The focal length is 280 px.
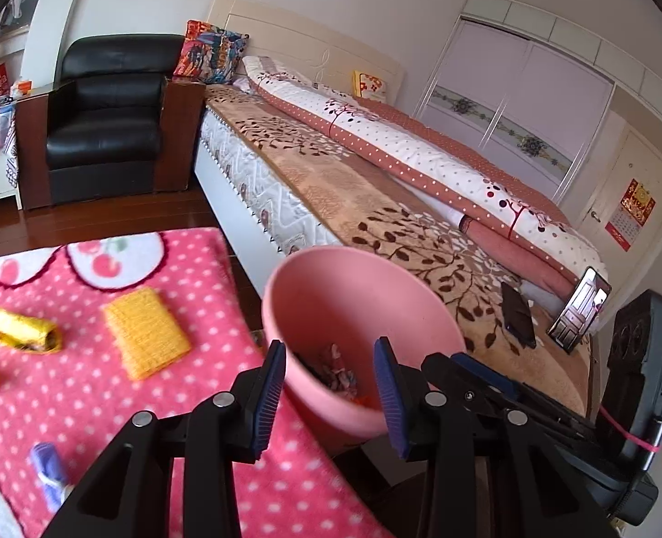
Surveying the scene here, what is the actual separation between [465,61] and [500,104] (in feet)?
2.097

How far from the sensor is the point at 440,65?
2274 millimetres

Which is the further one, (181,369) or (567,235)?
(567,235)

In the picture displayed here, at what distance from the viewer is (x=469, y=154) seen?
1353 millimetres

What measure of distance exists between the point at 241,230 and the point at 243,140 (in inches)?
11.02

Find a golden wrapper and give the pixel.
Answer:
[22,334]

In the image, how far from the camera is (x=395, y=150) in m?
0.666

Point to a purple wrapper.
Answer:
(49, 471)

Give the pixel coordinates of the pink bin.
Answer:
(328, 293)

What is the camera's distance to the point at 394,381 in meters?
0.088

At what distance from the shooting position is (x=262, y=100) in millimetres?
1108

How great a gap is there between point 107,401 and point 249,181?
0.702 metres

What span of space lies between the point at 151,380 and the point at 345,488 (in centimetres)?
16.6

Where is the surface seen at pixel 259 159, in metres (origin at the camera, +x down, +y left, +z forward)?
(-0.290, 0.188, 0.689)

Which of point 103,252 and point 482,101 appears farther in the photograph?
point 482,101

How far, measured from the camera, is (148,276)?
0.779 ft

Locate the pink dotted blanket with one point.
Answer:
[100,407]

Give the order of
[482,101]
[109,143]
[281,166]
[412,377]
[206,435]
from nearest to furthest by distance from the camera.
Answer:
[206,435] < [412,377] < [281,166] < [109,143] < [482,101]

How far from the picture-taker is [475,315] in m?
0.374

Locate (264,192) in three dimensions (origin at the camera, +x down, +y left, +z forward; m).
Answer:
(-0.198, 0.171, 0.693)

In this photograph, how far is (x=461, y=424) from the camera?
0.063 metres
